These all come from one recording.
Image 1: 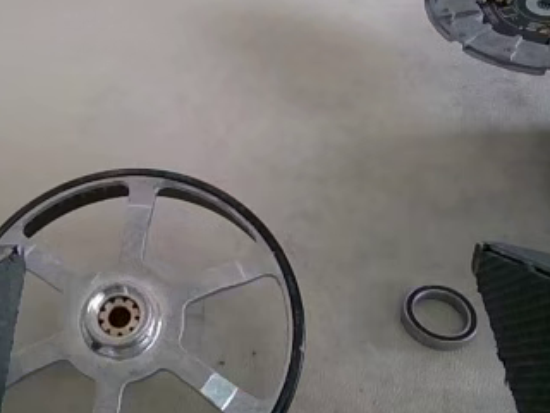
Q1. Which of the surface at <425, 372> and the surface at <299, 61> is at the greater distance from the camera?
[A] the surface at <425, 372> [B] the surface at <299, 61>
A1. [B]

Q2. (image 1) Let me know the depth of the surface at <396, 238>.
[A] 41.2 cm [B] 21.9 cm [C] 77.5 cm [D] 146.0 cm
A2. [B]

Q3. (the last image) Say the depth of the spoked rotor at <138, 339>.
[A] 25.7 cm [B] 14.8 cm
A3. [B]

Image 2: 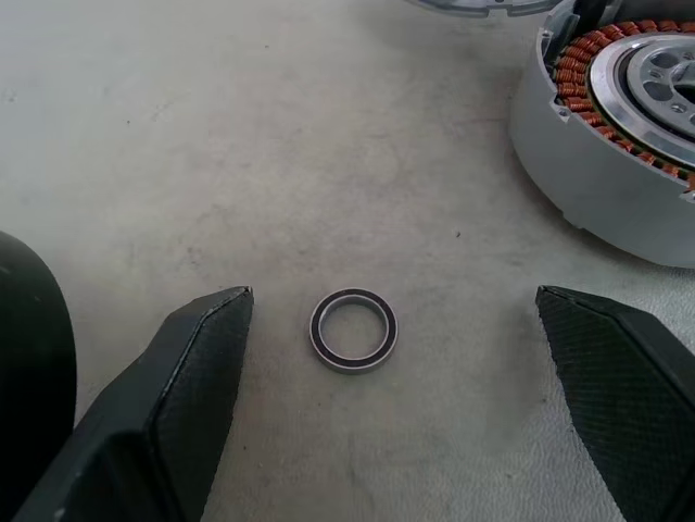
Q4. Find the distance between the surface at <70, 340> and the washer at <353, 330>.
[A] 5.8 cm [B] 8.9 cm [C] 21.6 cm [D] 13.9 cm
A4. [A]

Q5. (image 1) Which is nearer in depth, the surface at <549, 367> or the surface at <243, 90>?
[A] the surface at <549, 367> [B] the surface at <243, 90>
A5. [A]

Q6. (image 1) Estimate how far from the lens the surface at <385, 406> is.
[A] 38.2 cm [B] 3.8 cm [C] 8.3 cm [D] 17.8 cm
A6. [D]

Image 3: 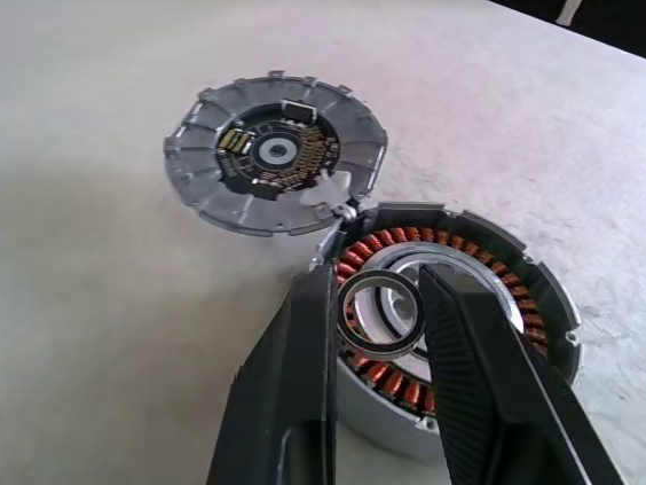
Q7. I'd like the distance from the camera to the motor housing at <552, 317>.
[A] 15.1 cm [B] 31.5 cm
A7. [A]

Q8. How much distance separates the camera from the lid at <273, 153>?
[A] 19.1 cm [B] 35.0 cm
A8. [A]

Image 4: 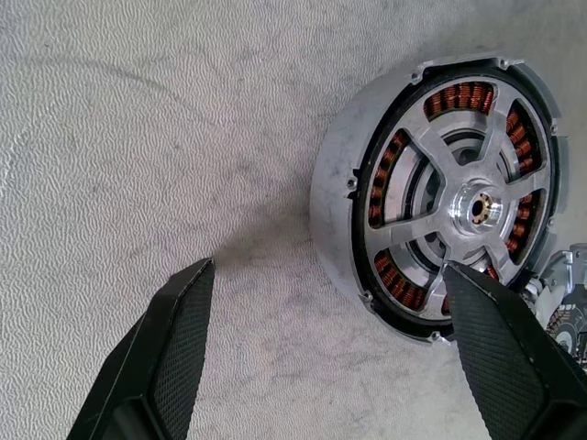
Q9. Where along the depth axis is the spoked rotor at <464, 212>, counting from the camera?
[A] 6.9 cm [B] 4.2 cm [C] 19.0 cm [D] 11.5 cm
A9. [D]

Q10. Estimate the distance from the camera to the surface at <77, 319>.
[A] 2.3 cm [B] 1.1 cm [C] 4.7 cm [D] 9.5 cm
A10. [D]

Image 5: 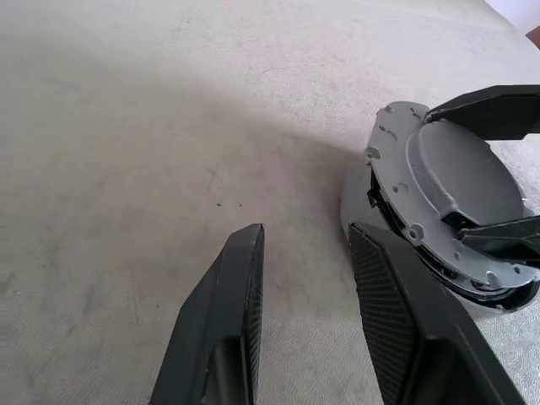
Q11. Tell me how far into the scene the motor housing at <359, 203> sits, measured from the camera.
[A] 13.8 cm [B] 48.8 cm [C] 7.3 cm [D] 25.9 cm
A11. [A]

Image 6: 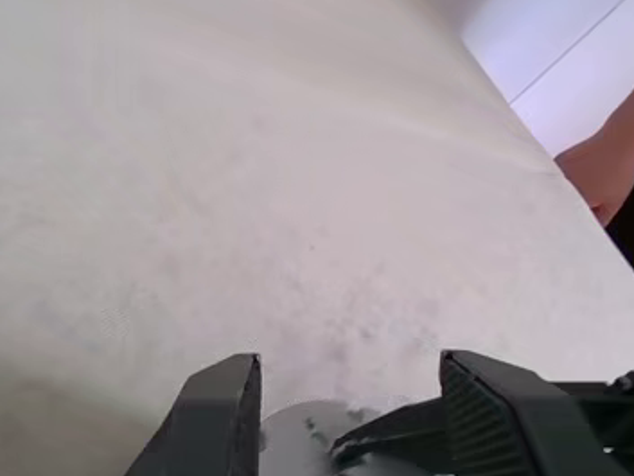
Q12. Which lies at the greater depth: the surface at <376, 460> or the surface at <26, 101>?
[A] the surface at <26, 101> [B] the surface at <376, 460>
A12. [A]

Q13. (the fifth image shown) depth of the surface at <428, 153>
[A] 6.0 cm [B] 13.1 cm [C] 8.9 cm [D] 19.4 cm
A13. [B]

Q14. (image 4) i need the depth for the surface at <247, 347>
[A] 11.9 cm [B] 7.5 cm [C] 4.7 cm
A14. [A]

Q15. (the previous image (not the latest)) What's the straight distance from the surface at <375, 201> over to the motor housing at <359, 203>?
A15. 0.9 cm.

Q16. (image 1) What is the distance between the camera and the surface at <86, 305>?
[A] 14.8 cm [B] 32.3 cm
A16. [A]

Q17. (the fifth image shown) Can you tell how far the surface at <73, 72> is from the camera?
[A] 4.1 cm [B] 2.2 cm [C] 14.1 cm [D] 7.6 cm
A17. [C]

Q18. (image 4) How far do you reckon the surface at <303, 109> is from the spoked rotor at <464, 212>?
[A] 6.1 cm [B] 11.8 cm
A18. [A]

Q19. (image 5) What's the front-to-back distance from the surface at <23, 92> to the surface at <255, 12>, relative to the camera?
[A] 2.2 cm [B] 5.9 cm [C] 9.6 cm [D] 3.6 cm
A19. [C]

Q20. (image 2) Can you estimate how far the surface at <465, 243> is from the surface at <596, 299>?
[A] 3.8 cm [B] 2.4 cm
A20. [A]

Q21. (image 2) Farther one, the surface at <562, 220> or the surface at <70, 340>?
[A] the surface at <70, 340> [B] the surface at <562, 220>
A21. [B]

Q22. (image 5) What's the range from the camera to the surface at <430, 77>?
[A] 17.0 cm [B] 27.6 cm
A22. [B]

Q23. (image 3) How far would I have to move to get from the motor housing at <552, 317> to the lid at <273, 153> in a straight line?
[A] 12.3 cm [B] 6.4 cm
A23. [A]

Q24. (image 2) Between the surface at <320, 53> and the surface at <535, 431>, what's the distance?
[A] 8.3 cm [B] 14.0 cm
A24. [B]

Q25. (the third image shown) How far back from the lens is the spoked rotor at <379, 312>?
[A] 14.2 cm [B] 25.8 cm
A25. [A]

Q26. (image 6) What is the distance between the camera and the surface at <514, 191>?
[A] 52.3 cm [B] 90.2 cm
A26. [A]

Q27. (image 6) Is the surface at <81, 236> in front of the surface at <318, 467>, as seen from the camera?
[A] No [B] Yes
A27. [A]

